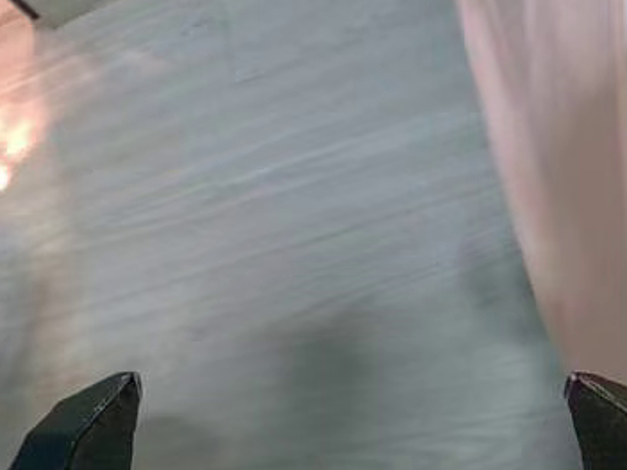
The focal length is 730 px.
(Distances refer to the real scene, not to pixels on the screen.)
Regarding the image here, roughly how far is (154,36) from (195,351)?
0.369 meters

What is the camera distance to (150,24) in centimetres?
82.2

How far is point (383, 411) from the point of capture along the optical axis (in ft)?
1.873

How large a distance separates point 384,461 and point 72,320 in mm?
353

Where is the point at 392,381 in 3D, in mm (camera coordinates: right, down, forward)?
(63, 119, 577)

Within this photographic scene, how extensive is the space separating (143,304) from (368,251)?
8.94 inches

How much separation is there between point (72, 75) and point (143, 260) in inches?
10.39

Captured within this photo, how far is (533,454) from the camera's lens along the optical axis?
52.0 cm

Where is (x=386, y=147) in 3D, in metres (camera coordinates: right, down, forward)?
(0.064, -0.076, 0.655)

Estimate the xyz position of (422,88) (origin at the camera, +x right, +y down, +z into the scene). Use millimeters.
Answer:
(97, -129, 665)

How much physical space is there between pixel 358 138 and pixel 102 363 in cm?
32.3

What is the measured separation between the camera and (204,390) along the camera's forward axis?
2.075 feet

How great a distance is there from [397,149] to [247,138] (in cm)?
15.4

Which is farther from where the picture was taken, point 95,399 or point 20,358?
point 20,358

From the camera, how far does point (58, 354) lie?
712 millimetres

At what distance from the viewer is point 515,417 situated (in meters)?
0.534

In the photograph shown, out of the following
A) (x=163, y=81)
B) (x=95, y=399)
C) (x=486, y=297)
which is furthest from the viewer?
(x=163, y=81)

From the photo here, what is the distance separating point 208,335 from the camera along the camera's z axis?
65.1cm

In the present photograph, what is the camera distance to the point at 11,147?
32.65 inches

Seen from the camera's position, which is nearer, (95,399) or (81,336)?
(95,399)

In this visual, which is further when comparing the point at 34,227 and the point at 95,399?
the point at 34,227

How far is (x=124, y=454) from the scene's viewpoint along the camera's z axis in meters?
0.098

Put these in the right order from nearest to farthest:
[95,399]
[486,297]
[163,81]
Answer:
[95,399]
[486,297]
[163,81]
